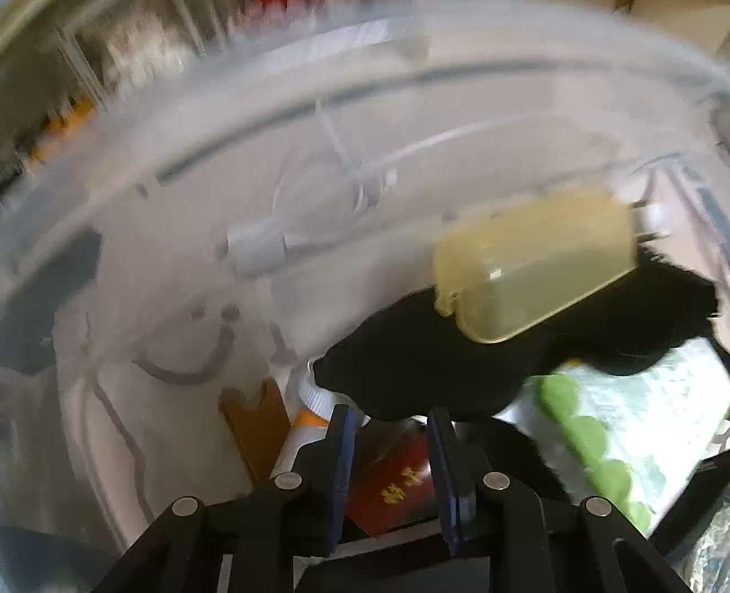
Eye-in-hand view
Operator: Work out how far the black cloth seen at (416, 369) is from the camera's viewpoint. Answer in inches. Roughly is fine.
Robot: 6
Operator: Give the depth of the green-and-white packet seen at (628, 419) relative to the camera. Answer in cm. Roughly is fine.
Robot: 12
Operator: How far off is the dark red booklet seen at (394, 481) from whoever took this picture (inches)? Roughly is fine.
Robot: 5
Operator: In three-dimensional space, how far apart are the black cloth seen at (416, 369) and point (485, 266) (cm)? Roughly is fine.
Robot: 6
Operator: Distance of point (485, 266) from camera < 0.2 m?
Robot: Yes
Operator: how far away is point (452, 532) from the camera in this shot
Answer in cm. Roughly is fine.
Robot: 6
